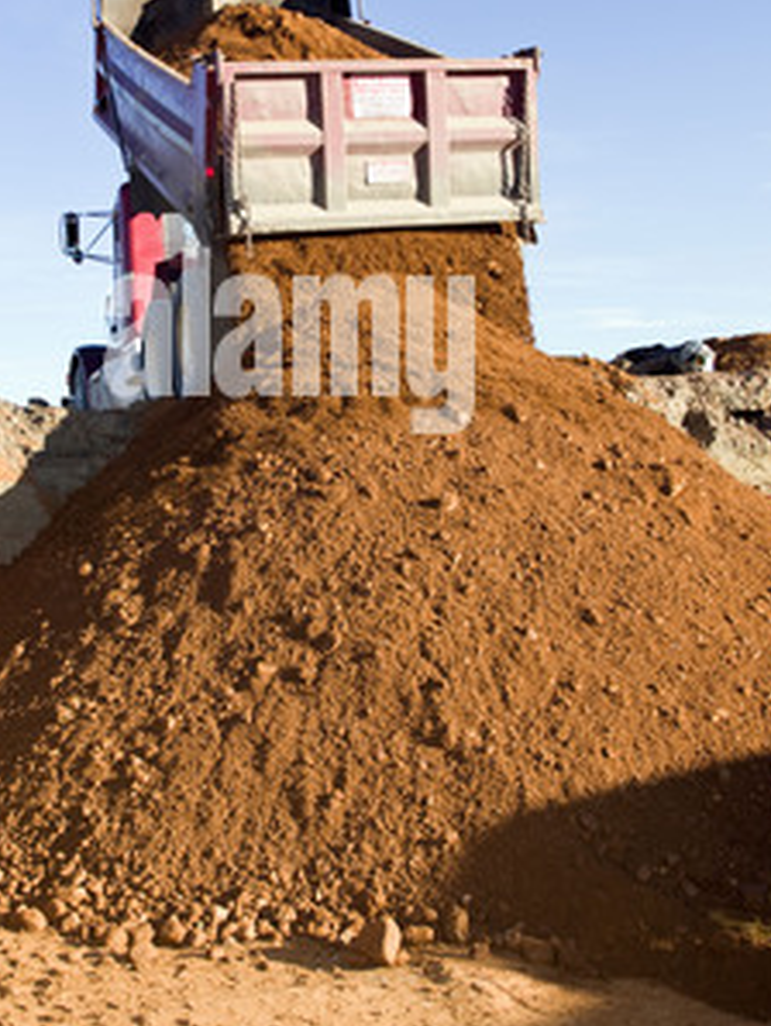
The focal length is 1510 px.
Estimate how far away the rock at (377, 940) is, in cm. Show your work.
Opposite edges: (384, 913), (384, 968)
Physical size: about 17.3 cm
Size in the image = 968 - 913 = 55 px
Distance from the camera = focal length * physical size / size in the image = 1510 * 17.3 / 55 = 475.0 cm
